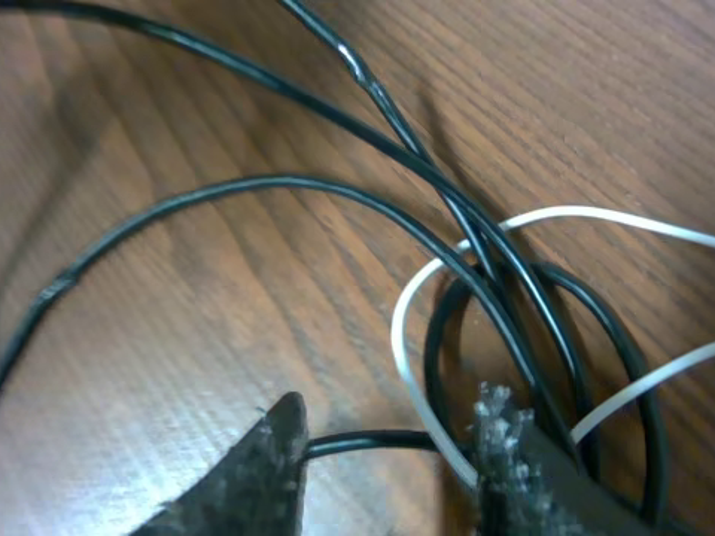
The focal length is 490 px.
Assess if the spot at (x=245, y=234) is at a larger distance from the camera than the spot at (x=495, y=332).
Yep
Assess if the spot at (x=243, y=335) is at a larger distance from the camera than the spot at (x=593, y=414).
Yep
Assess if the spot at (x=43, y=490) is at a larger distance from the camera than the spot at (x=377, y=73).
Nope
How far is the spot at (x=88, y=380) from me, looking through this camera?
0.161 meters
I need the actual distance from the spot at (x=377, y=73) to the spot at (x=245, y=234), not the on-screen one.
0.079 meters
